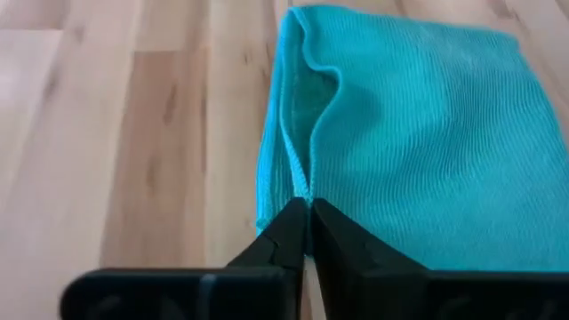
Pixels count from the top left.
### Across and up/down, how far is the teal towel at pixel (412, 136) from where the TCP is pointing (millimetres)?
54 millimeters right; 18 millimeters up

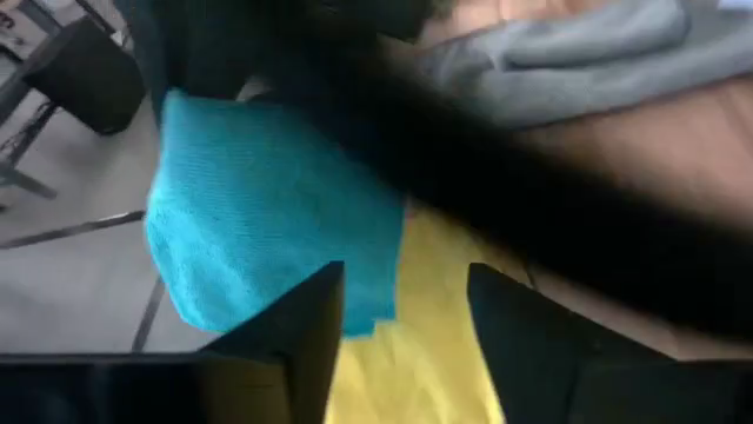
### Across and up/down, how far is the grey towel at pixel (534, 72) from where the TCP is pointing (millimetres)?
121 millimeters right; 59 millimeters up

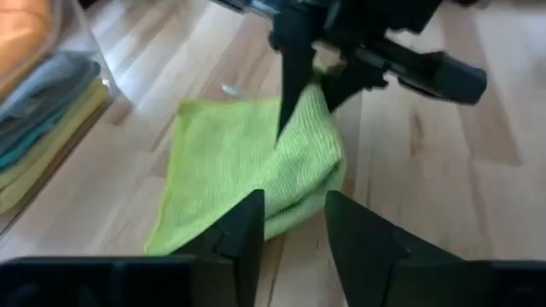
### Across and up/down, how far is the grey towel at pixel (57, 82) from where the TCP is pointing (millimetres)?
193 millimeters left; 35 millimeters up

